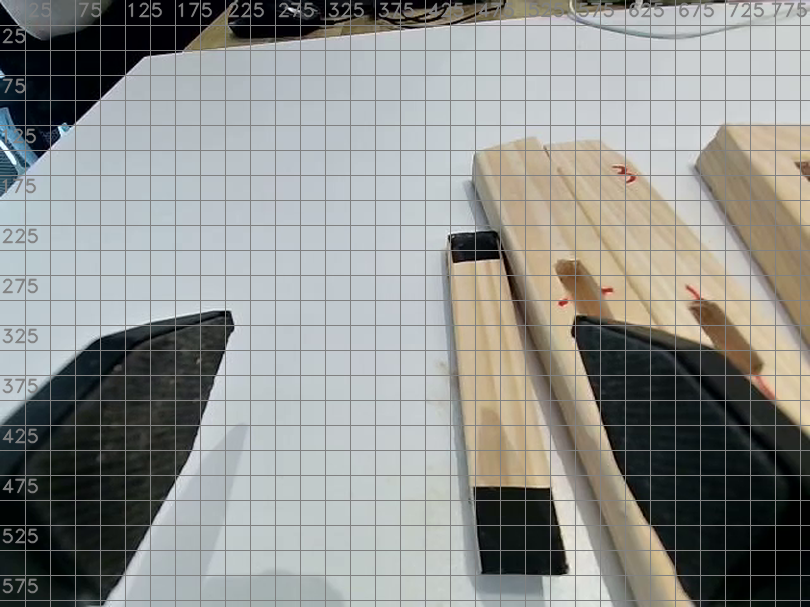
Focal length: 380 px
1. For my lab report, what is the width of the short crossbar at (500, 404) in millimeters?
27
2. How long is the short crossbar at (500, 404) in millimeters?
140
